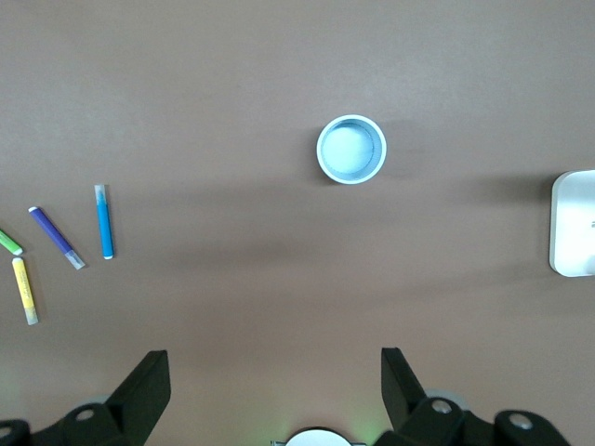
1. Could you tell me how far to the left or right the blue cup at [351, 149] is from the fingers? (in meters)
right: 0.10
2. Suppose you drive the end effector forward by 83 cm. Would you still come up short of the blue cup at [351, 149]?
no
